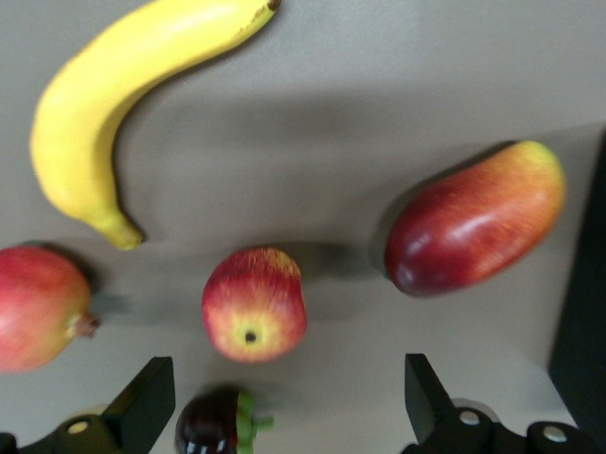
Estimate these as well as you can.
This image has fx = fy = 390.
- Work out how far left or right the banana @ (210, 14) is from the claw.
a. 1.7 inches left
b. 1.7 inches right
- a. 1.7 inches left
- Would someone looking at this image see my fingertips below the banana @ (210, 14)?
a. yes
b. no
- a. yes
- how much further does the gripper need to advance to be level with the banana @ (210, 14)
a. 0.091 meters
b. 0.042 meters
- b. 0.042 meters
